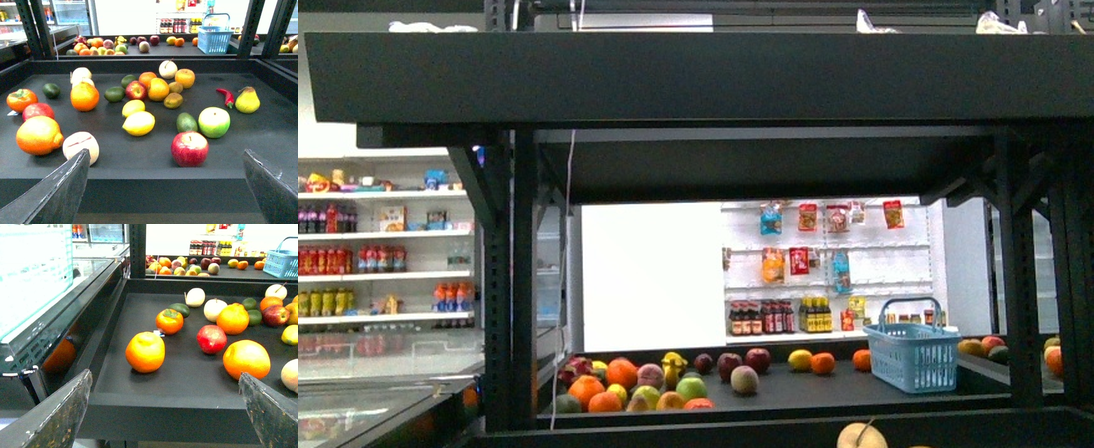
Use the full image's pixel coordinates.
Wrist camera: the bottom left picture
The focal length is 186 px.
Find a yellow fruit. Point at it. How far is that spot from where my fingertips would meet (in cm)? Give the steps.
Where the fingertips would meet: at (164, 376), depth ≈ 10.2 cm
Yellow fruit: at (290, 335), depth ≈ 55.6 cm
Ahead = object depth − fingertip depth = 55.6 − 10.2 = 45.4 cm
Right of the fingertips ≈ 41.9 cm
Down from the fingertips ≈ -2.9 cm
Straight-line distance = √(ahead² + right² + down²) = √(45.4² + 41.9² + (-2.9)²) = 61.8 cm
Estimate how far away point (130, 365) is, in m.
0.435
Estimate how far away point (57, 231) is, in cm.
32.9
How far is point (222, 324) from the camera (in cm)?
60.2
